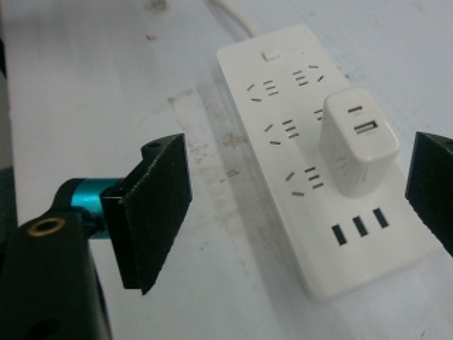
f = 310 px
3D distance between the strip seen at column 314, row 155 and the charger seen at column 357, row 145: 4.9 cm
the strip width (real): 8.4 cm
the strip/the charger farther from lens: the strip
